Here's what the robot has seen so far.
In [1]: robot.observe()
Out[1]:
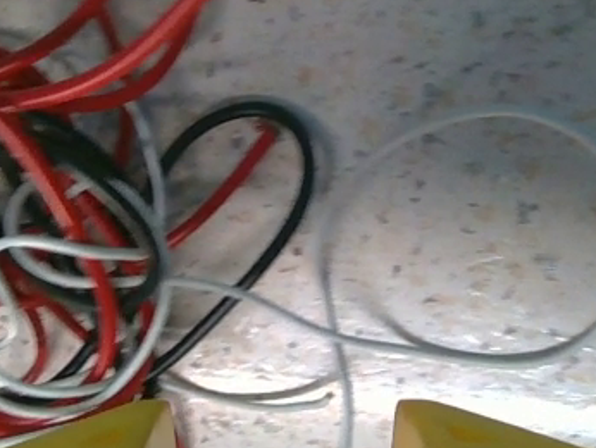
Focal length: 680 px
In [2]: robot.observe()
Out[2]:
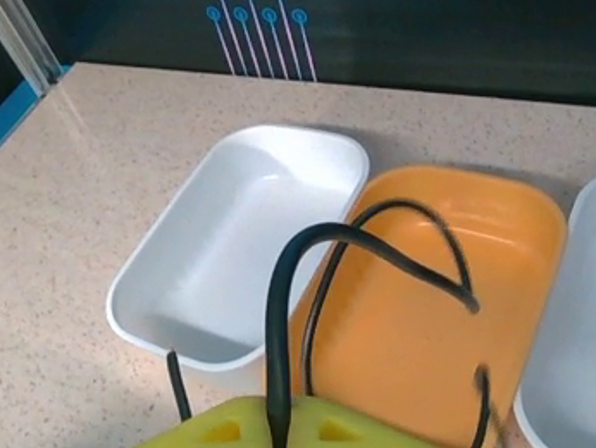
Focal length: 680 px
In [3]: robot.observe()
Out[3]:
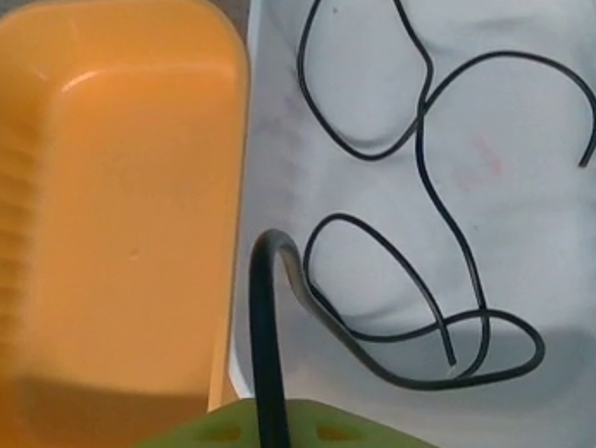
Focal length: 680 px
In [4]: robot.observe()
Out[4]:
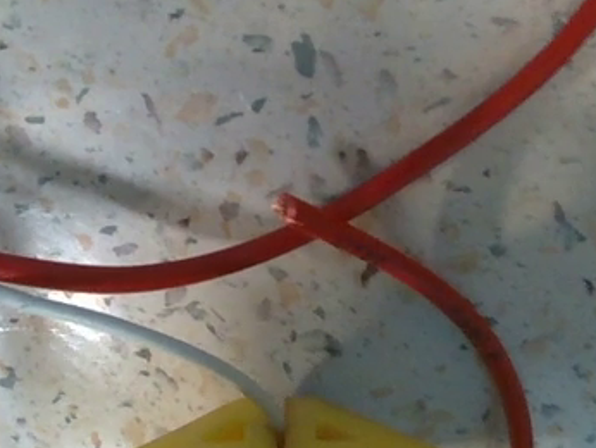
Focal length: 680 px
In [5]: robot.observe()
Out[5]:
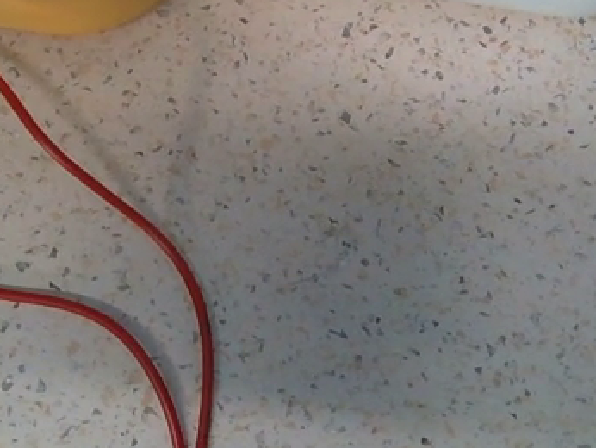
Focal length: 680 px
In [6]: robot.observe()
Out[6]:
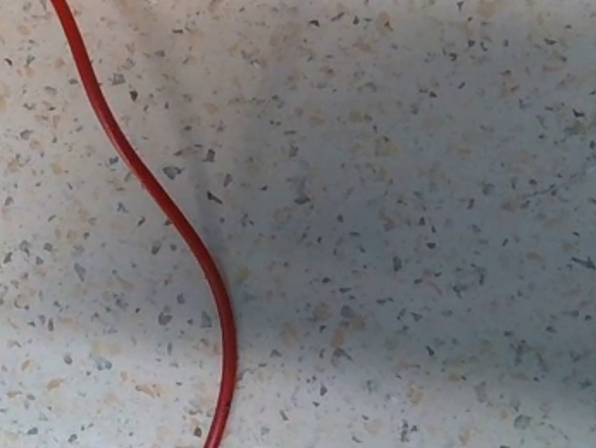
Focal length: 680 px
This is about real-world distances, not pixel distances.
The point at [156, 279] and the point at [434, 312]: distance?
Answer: 6.5 cm
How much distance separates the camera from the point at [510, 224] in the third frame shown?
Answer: 31.9 cm
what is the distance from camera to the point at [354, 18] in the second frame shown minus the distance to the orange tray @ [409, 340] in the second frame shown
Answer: 15.5 cm
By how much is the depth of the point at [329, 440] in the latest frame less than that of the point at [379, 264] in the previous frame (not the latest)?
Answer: 5.0 cm
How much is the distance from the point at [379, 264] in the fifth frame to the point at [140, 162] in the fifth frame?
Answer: 8.1 cm
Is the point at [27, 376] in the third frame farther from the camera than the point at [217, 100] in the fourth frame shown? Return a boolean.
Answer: true
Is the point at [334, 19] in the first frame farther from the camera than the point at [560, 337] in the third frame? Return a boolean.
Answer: false
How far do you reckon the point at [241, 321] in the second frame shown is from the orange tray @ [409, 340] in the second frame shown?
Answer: 14.3 cm
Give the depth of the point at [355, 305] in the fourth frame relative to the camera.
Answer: 9.2 cm
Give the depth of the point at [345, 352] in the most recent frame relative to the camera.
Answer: 15.7 cm
